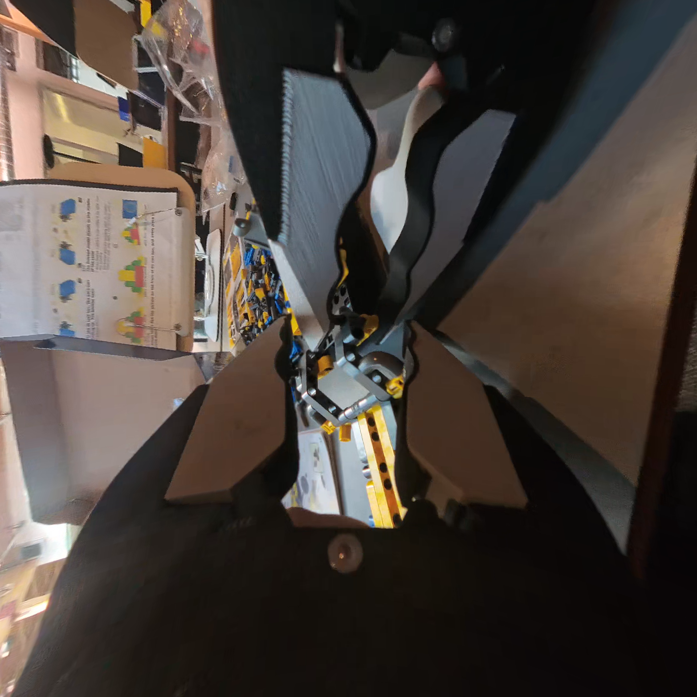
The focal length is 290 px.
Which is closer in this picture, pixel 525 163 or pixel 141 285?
pixel 525 163

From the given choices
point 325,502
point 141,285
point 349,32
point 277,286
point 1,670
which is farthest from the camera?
point 1,670

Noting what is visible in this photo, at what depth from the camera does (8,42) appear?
4.252 m

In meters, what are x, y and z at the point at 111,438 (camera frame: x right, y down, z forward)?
(-0.407, 0.155, 0.501)

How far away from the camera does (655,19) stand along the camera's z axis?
0.079 m

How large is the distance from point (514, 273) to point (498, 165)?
37 millimetres

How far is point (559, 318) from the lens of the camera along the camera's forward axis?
0.321 ft

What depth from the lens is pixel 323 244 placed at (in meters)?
0.097

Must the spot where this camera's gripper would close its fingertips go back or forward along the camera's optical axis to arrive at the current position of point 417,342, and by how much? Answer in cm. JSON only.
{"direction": "back", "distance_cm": 4.0}

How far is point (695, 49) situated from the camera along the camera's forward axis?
73 mm

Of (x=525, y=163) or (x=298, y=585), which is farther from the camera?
(x=525, y=163)

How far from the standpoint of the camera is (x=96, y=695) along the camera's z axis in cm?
3.7

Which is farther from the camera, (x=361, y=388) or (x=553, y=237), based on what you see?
(x=361, y=388)

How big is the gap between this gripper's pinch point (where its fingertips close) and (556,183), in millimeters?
97

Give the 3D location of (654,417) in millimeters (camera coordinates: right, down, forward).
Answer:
(84, 19, 80)

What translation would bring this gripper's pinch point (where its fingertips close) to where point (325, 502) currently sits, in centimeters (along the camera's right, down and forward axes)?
(-1.7, 13.4, 7.3)

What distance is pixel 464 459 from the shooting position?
0.228 feet

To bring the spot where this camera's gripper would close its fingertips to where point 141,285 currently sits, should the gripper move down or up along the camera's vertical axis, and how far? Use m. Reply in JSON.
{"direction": "up", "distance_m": 0.092}

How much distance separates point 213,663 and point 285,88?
0.347ft

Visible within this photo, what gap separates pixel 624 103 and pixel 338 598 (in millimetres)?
141

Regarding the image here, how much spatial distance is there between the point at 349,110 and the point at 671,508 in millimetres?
133

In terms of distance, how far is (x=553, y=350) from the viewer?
9.9 cm

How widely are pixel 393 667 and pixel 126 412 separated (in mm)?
590

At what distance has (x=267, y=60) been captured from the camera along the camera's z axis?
0.063 metres

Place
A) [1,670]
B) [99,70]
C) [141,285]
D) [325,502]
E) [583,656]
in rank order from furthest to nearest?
[1,670], [99,70], [141,285], [325,502], [583,656]

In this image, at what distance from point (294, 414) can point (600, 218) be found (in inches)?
4.30

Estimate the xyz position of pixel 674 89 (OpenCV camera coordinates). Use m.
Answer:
(0.085, -0.067, 0.076)
